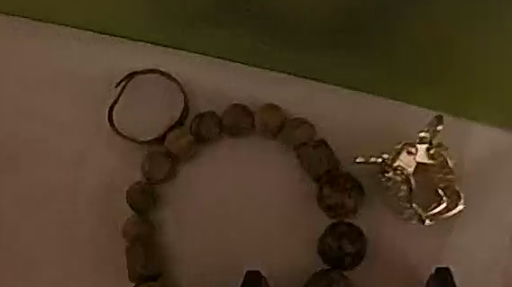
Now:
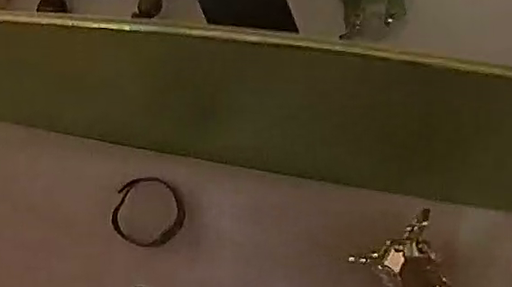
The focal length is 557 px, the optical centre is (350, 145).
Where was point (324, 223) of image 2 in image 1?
[330, 127]
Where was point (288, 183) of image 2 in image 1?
[293, 84]
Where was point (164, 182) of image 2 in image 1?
[167, 74]
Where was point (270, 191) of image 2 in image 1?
[274, 90]
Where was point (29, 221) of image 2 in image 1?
[6, 114]
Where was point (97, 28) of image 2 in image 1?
out of view
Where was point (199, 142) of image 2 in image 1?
[207, 29]
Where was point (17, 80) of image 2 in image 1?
out of view
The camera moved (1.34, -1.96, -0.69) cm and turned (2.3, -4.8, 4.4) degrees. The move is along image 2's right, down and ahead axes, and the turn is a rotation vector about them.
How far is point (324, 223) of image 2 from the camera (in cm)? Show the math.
Same point in image 1: (330, 127)
Lens distortion: small
With the camera's turn undone = (330, 127) rotated by (-2.3, 4.8, -4.4) degrees = (376, 149)
Disparity in y = 149 − 223 = -74 px
Pixels from centre = 149 − 145 = 4 px
Depth = (focal length × move down − pixels from centre × move ahead) / disparity = (557 × (-1.96) − 4 × (-0.69)) / (-74) = (-1091.72 − (-2.76)) / (-74) = -1088.96 / (-74) = 14.7 cm
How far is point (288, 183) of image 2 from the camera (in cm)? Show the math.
Same point in image 1: (293, 84)
Lens distortion: small
With the camera's turn undone = (293, 84) rotated by (-2.3, 4.8, -4.4) degrees = (336, 110)
Disparity in y = 110 − 183 = -73 px
Pixels from centre = 110 − 145 = -35 px
Depth = (focal length × move down − pixels from centre × move ahead) / disparity = (557 × (-1.96) − (-35) × (-0.69)) / (-73) = (-1091.72 − 24.15) / (-73) = -1115.87 / (-73) = 15.3 cm
